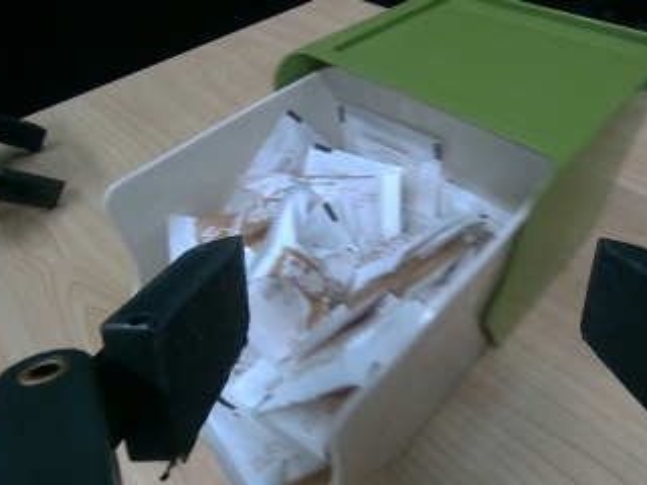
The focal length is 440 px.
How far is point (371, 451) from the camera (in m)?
0.16
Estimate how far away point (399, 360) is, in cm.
12.3
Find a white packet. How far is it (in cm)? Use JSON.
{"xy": [379, 140], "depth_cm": 23.7}
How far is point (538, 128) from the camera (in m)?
0.17
